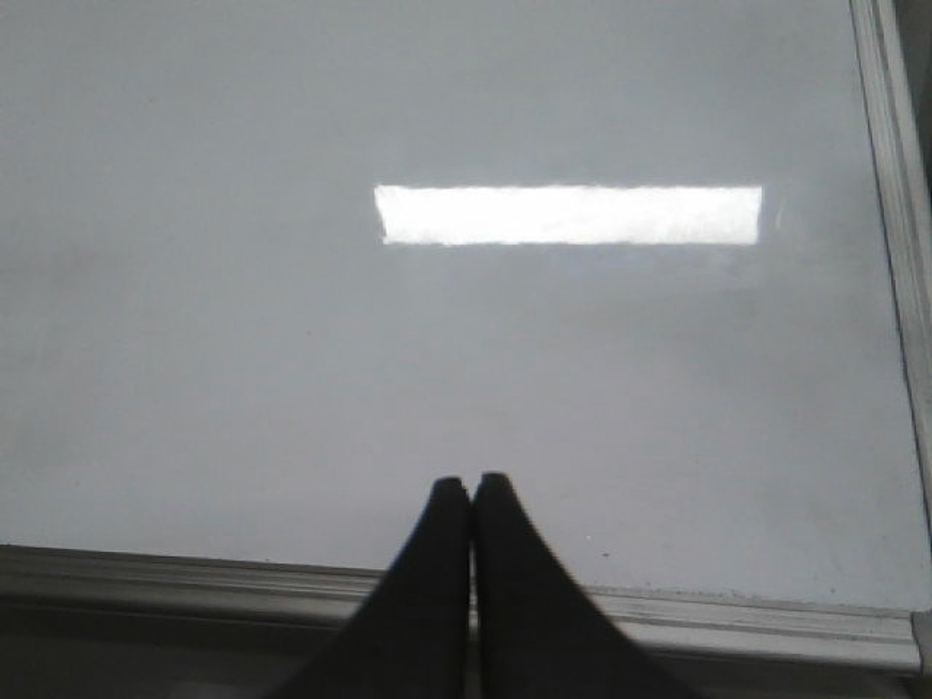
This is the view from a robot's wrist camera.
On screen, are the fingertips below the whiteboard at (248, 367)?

yes

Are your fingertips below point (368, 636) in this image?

no

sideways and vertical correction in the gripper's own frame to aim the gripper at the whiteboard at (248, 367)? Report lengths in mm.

91 left and 46 down

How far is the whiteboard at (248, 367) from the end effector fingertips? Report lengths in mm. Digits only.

204

